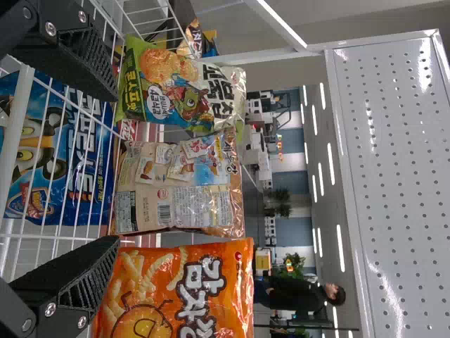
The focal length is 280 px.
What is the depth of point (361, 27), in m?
1.801
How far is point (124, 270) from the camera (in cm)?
35.9
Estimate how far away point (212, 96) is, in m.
0.474
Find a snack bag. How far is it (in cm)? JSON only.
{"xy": [167, 88], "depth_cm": 44.8}
